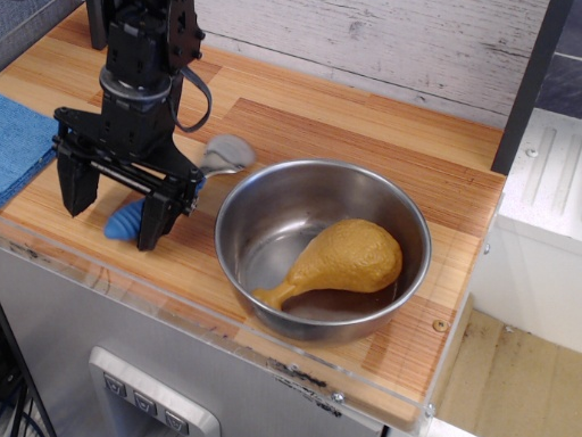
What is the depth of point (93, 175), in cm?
45.3
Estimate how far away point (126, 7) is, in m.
0.385
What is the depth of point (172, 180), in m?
0.410
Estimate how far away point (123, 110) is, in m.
0.388
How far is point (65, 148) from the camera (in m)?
0.423
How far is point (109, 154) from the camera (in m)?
0.406
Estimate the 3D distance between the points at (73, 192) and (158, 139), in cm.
6.7
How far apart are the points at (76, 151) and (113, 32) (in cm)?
9.1
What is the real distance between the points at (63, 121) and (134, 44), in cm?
8.5
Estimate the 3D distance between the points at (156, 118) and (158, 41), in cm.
5.5
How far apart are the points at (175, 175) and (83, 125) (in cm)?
6.8
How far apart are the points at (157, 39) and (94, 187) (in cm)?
13.8
